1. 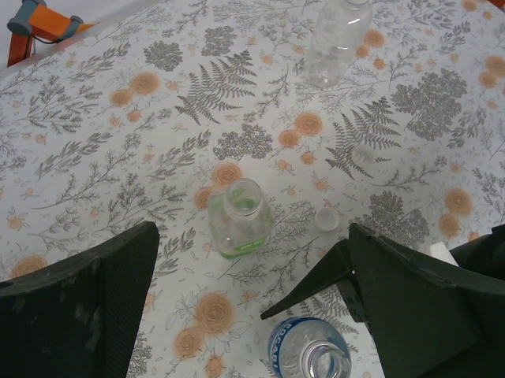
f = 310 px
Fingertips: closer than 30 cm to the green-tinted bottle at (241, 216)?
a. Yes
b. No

a

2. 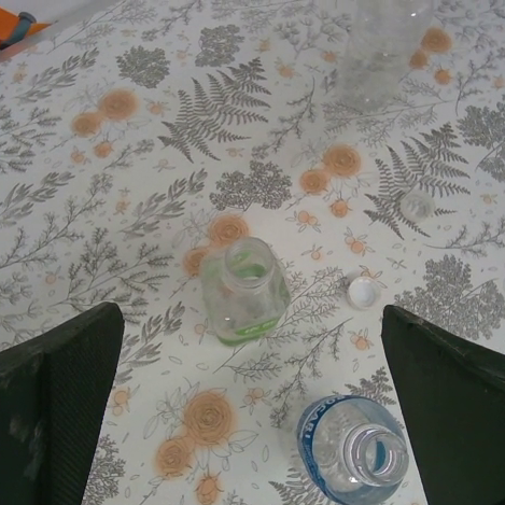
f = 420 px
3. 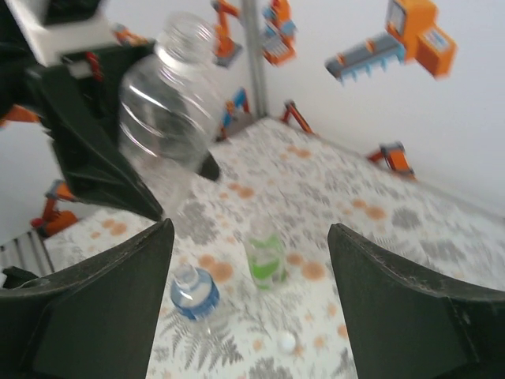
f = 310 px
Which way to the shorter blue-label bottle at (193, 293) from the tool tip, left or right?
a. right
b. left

b

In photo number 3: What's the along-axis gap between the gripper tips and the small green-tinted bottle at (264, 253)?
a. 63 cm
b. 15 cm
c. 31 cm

b

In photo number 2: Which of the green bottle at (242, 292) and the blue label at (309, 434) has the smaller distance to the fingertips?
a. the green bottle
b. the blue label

a

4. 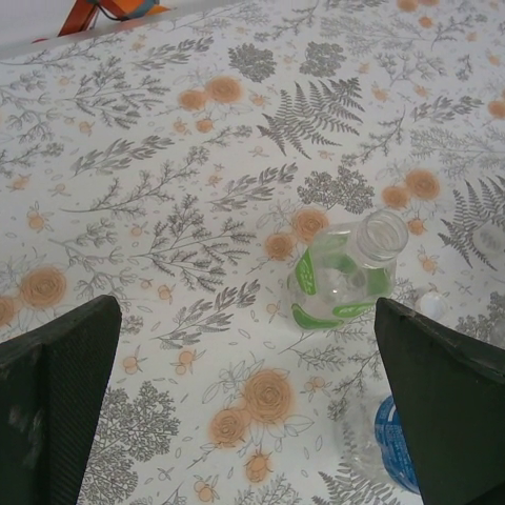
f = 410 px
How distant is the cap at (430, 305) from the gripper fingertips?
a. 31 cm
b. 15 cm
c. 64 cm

a

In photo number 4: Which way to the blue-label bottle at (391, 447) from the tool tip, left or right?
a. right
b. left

a

